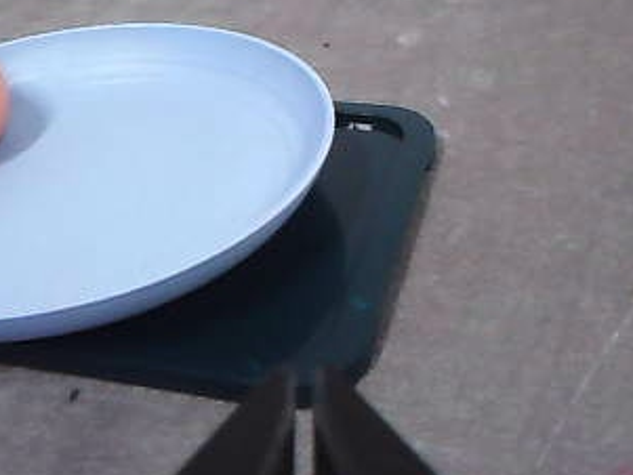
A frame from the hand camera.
### Which is nearer in depth, the spot at pixel column 352, row 3 or the spot at pixel column 244, row 40?
spot at pixel column 244, row 40

### Which is nearer in depth, the spot at pixel column 539, row 326 or the spot at pixel column 95, row 32?
spot at pixel column 539, row 326

### distance camera the spot at pixel column 629, row 78
(Unit: metres) Leave out the unit.
0.420

### What's the range from the camera to the spot at pixel column 415, row 114 (metres)? Leave out the unit.
0.387

